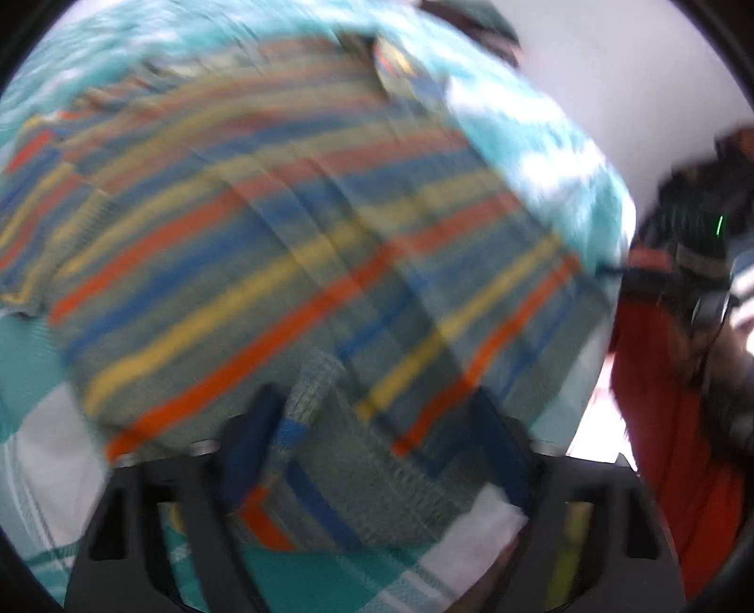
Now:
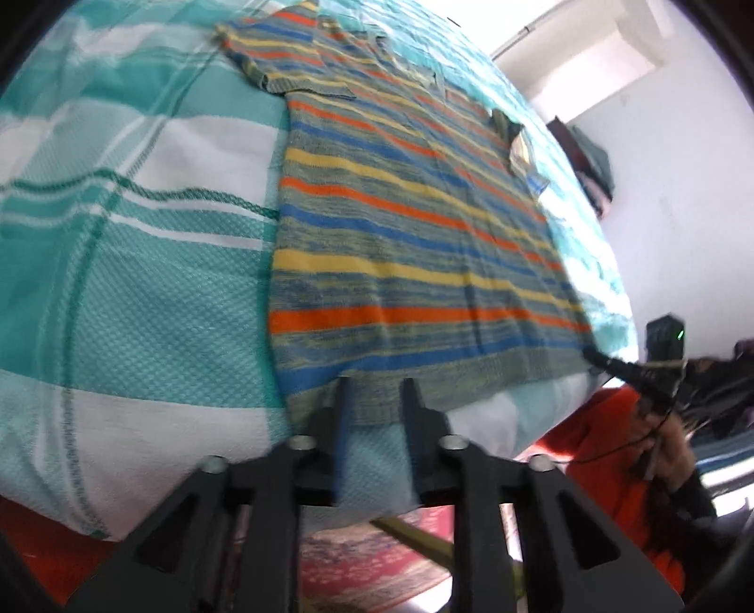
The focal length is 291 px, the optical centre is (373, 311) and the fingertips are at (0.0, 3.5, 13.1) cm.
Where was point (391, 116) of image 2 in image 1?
[171, 180]
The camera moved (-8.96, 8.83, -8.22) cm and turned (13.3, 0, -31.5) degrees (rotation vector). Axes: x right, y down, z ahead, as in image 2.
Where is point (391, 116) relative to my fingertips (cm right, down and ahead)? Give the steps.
Same point in image 1: (171, 180)
Lens distortion: too large to triangulate
Depth by eye ~ 23.3 cm
Right of the camera ~ 1.8 cm
Down from the camera ~ -18.7 cm
Offset = (right, down, depth) - fingertips = (1.8, -18.7, 23.3) - (0.0, 3.5, 13.1) = (1.8, -22.2, 10.2) cm
Between the fingers? no
